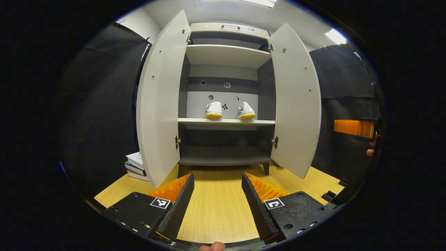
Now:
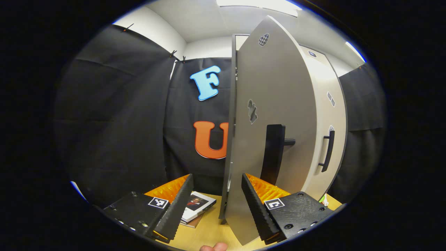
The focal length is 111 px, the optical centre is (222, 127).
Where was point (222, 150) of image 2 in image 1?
hidden
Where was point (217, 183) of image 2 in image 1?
hidden
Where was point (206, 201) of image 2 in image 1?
hidden
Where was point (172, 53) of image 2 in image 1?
[147, 39]
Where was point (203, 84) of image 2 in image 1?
hidden
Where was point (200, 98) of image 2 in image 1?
hidden
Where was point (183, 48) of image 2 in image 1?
[156, 35]
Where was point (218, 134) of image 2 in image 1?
hidden
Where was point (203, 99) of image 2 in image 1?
hidden
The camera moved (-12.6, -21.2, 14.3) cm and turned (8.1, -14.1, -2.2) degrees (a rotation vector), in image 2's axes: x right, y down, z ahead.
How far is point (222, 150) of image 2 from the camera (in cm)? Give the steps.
Match in image 1: hidden, so can't triangulate
Estimated depth ≈ 77.7 cm
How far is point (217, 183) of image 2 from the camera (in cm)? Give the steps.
Match in image 1: hidden, so can't triangulate
Estimated depth ≈ 75.3 cm
